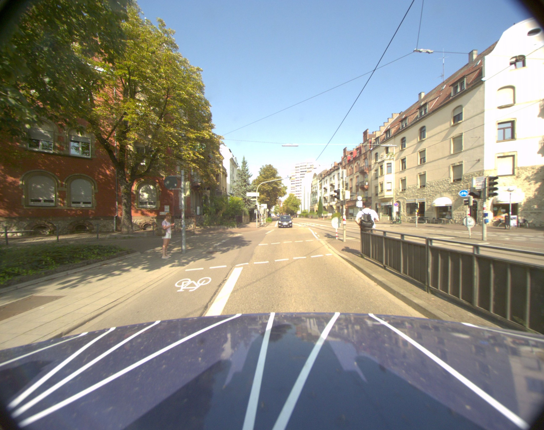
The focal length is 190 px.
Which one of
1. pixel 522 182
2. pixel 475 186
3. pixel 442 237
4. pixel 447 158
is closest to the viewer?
pixel 475 186

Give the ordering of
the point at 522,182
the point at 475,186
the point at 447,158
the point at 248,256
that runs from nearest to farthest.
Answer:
the point at 248,256 < the point at 475,186 < the point at 522,182 < the point at 447,158

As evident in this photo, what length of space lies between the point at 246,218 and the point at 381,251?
27.6 metres

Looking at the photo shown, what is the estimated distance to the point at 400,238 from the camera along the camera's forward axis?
488 inches

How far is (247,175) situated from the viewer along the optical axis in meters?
37.2

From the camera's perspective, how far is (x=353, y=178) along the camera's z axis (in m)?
50.0

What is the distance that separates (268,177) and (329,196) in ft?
117

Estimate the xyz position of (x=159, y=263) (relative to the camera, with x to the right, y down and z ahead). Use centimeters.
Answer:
(-415, 169, 696)

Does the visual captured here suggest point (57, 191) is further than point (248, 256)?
Yes

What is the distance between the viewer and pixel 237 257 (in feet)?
26.2

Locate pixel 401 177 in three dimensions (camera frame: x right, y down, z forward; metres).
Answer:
(21.50, -6.64, 31.98)

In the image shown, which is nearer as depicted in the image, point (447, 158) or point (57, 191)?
point (57, 191)

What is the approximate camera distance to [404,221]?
31397 mm

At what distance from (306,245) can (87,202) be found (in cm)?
1814

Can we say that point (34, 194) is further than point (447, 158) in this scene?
No

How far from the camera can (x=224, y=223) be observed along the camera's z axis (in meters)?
21.5

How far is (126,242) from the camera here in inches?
474

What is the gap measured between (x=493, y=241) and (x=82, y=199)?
2818 centimetres

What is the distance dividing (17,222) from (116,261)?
13.7 metres

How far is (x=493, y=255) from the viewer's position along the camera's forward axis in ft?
24.0

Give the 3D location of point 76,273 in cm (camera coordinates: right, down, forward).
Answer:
(-549, 157, 533)

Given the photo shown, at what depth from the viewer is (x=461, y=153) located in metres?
22.1

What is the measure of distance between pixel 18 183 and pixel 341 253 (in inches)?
846
